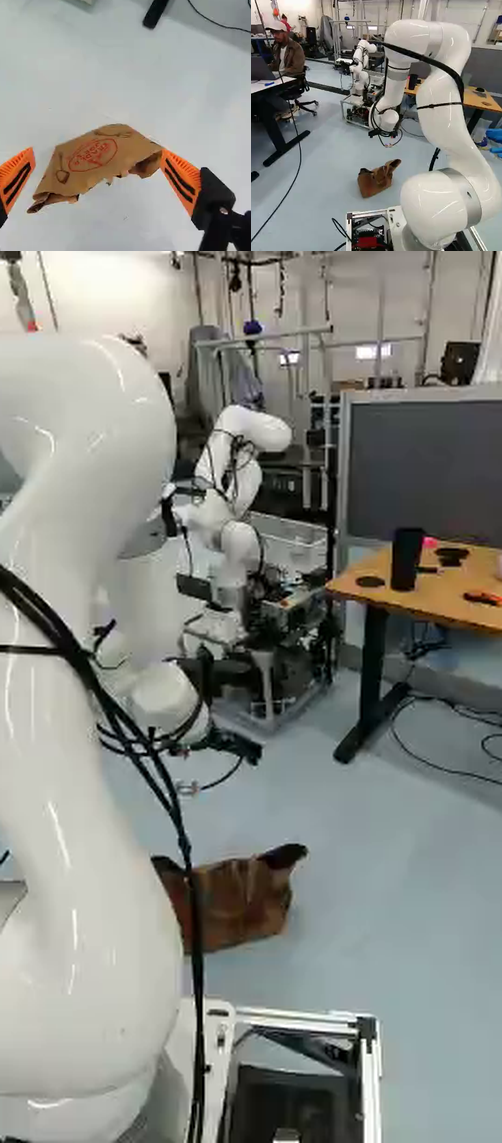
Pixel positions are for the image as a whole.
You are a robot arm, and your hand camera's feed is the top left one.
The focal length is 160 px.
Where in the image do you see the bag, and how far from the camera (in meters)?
(94, 153), 0.547 meters

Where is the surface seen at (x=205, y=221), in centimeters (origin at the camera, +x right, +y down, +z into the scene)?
(5.3, 6.5, 12.1)

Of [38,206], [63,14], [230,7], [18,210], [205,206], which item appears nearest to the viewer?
[205,206]

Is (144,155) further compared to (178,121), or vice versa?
(178,121)

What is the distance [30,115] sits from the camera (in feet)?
2.21

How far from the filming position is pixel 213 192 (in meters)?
0.13

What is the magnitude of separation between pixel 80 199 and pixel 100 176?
33.3 cm

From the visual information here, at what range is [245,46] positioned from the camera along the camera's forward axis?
2.846 feet

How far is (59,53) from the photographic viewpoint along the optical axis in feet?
2.37

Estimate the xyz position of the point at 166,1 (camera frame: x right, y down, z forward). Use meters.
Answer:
(0.196, -0.599, 0.784)

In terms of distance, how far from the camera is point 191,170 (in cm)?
15.1

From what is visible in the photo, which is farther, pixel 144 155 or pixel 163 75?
pixel 163 75

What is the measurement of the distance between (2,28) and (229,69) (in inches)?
44.93

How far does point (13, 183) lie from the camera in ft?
0.40

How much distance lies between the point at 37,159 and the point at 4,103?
0.30 metres

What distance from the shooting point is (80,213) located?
673 millimetres

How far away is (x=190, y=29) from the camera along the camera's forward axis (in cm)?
83.6

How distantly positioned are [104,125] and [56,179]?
0.34m
